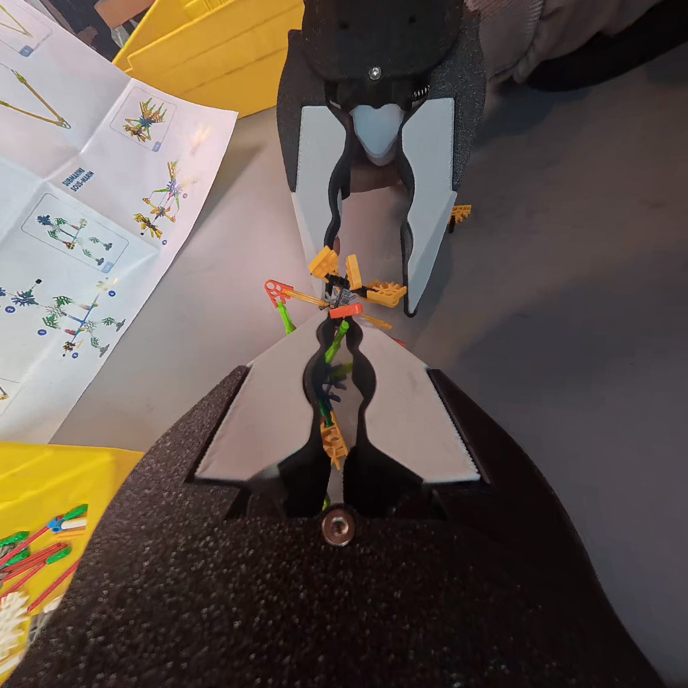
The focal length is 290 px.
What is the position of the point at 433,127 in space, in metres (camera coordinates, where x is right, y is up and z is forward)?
(0.043, 0.104, 0.139)

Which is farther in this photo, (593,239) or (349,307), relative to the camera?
(593,239)

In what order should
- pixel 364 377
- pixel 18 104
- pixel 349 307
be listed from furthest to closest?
pixel 18 104
pixel 349 307
pixel 364 377

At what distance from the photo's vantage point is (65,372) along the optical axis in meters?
0.312

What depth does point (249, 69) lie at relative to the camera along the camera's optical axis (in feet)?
1.154

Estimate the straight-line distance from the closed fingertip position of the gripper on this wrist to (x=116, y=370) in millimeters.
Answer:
274

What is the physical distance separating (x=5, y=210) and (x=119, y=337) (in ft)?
0.466

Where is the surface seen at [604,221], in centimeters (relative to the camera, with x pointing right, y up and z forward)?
(16.6, 7.8, 18.3)

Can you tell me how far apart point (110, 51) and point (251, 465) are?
320.5cm

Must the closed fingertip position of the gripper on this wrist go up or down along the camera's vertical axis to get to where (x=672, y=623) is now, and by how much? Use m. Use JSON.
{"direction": "down", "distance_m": 0.125}

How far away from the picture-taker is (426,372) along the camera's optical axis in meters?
0.096

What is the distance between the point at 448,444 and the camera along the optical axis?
0.236 feet

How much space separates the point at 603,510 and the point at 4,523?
389mm

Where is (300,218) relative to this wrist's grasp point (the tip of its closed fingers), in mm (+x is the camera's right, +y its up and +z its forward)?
(-24, 54, 6)

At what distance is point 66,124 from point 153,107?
0.095 metres

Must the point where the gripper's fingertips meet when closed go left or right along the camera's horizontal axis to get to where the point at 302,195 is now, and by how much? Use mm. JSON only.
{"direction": "left", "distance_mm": 22}

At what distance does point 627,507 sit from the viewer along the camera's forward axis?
0.430 feet

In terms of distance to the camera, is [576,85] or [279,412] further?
[576,85]

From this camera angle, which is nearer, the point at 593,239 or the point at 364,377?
the point at 364,377

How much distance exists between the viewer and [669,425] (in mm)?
137

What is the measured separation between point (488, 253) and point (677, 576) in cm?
18.3

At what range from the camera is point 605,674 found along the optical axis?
0.038 m

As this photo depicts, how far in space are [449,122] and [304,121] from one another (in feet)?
0.237

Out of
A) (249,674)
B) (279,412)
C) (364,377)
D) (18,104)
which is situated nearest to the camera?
(249,674)

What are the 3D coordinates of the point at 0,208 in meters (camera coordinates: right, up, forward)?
(-0.315, 0.124, 0.265)

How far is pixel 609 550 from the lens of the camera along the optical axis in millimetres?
128

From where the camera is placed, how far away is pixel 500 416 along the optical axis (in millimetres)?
162
